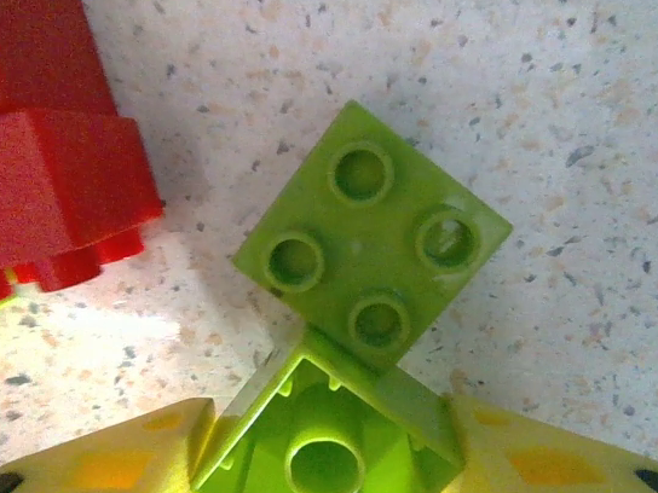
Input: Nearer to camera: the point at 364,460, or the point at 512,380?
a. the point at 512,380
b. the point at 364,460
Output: b.
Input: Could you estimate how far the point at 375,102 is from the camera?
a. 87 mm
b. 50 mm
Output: a.
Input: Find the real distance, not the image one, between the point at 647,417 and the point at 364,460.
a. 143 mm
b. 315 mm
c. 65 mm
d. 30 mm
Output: c.
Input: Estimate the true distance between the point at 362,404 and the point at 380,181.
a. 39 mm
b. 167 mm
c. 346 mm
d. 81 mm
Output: a.
